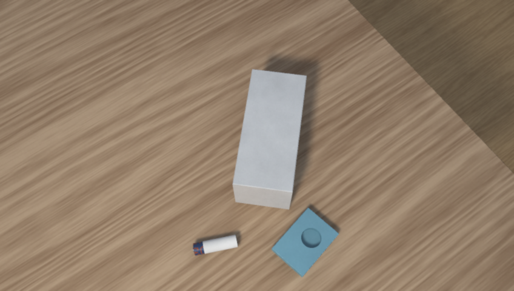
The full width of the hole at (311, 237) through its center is 2.3 centimetres.
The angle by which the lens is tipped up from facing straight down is 22 deg.
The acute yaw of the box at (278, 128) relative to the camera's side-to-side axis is 82 deg.
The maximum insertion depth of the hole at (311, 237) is 0.8 centimetres.
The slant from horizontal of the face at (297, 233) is 0 deg.
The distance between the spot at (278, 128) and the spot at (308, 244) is 14.0 centimetres.
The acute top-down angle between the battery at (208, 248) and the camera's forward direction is 80 deg.
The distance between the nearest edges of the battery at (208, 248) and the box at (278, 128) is 4.0 centimetres.
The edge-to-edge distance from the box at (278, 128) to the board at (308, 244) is 1.6 centimetres.
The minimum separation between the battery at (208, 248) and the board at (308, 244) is 3.9 centimetres.
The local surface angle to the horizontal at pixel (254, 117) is 0 deg.
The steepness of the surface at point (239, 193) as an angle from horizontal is 90 deg.
